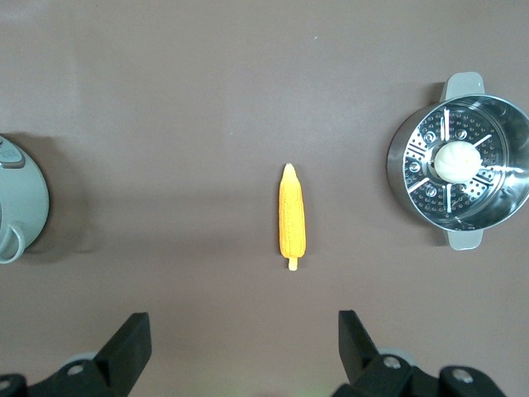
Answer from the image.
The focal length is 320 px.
Q: What distance is the corn at (290, 222) from the camera at (millimeters)? No need to be exact.
A: 609 millimeters
Q: Report the longest visible dimension of the corn at (290, 222). In millimeters, please. No need to be exact.
A: 216 millimeters
Q: Is the corn at (290, 222) more than 70 millimeters wide, edge to edge? Yes or no?
A: no
